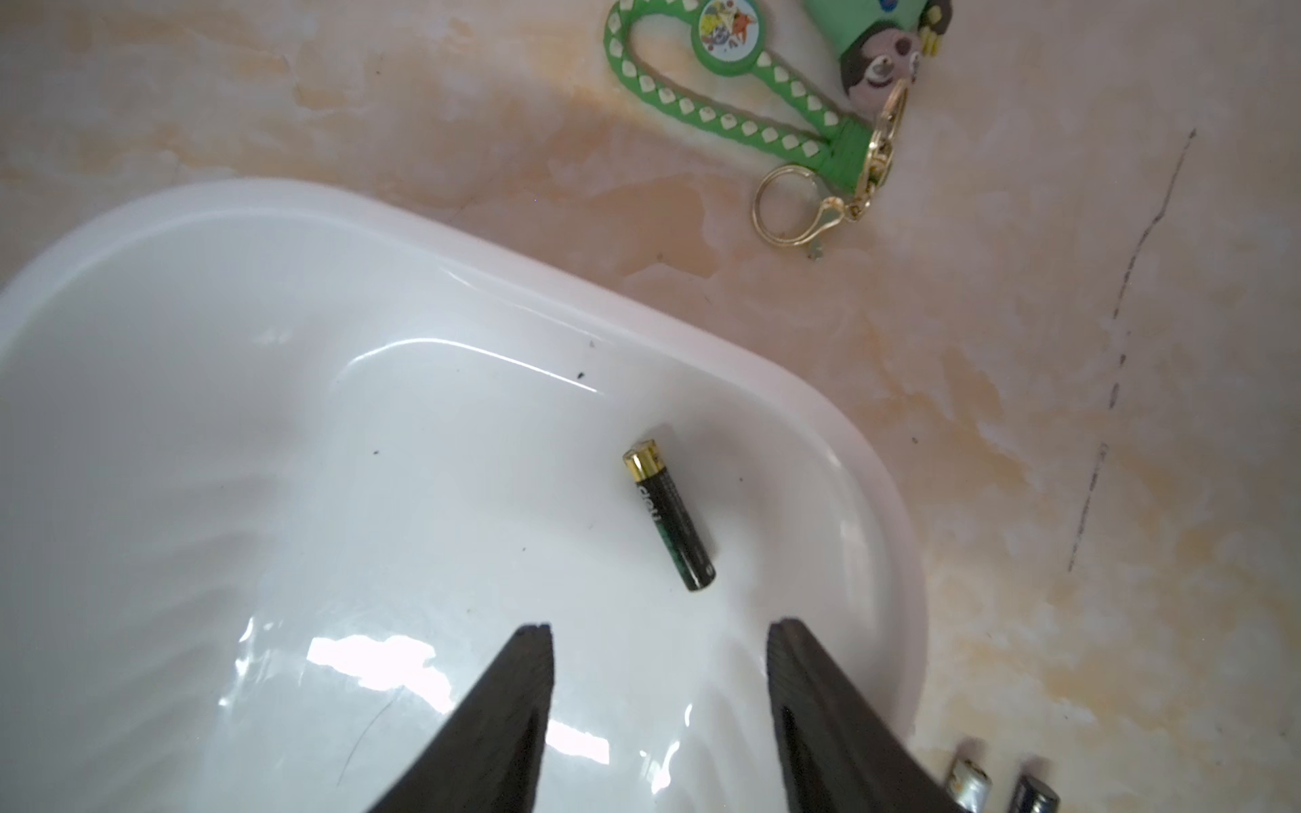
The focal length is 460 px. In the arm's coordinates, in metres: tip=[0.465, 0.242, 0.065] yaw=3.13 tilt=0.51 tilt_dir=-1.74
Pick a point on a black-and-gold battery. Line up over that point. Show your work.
Black-and-gold battery: pixel (644, 461)
Where the gripper would land: (644, 580)
Offset right in the picture ≈ 0.000 m
Offset up in the picture ≈ 0.035 m
Picture right, in the arm's axes = (cos(yaw), sin(yaw)) = (cos(3.13), sin(3.13)) = (-1.000, 0.012)
Picture up, in the arm's axes = (-sin(yaw), cos(yaw)) = (-0.012, -1.000)
Move = offset right · picture right + offset up · picture up = 0.000 · (-1.000, 0.012) + 0.035 · (-0.012, -1.000) = (0.000, -0.035) m
Goal = tip + move = (0.465, 0.242) + (0.000, -0.035) = (0.465, 0.207) m
Length of the move = √(0.000² + (-0.035)²) = 0.035 m
Lined up to begin with (within 0.02 m)? 0.035 ≥ 0.02, so no
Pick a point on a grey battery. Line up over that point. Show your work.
Grey battery: pixel (969, 783)
Where the gripper would land: (644, 580)
Offset right in the picture ≈ 0.107 m
Offset up in the picture ≈ -0.063 m
Picture right, in the arm's axes = (cos(yaw), sin(yaw)) = (cos(3.13), sin(3.13)) = (-1.000, 0.012)
Picture up, in the arm's axes = (-sin(yaw), cos(yaw)) = (-0.012, -1.000)
Move = offset right · picture right + offset up · picture up = 0.107 · (-1.000, 0.012) + (-0.063) · (-0.012, -1.000) = (-0.106, 0.064) m
Goal = tip + move = (0.465, 0.242) + (-0.106, 0.064) = (0.359, 0.306) m
Length of the move = √((-0.106)² + 0.064²) = 0.124 m
Lined up to begin with (within 0.02 m)? 0.124 ≥ 0.02, so no
